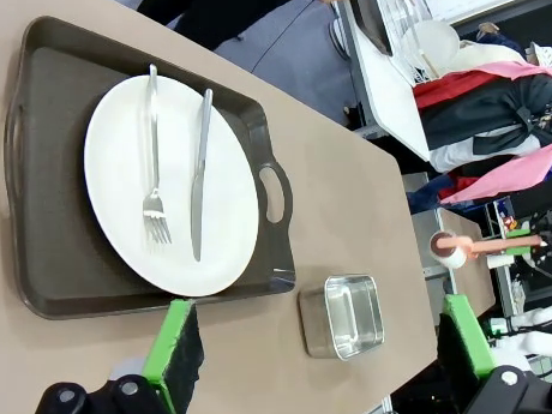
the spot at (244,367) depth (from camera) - 0.509 m.
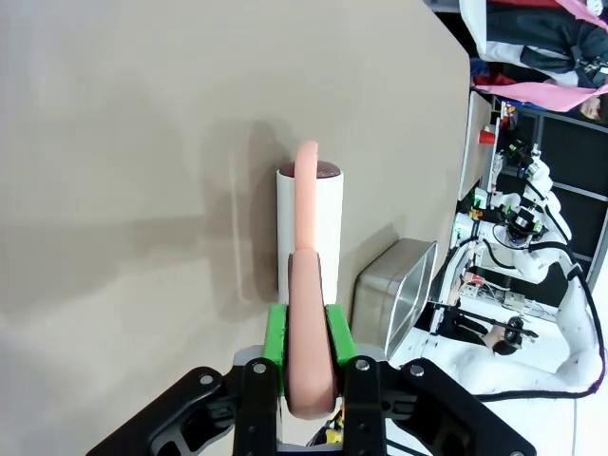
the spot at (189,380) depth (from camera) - 0.097 m.
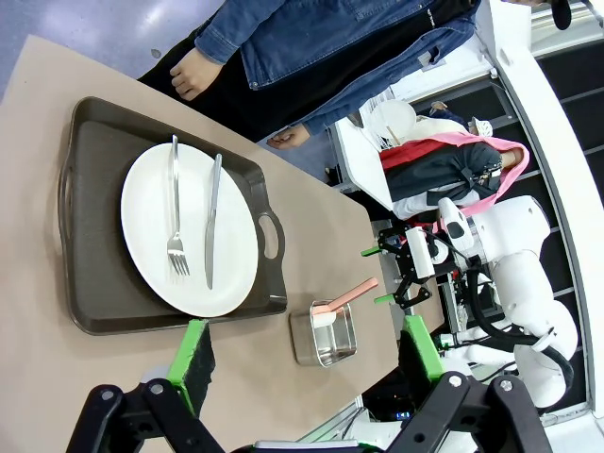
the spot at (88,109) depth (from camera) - 0.353 m.
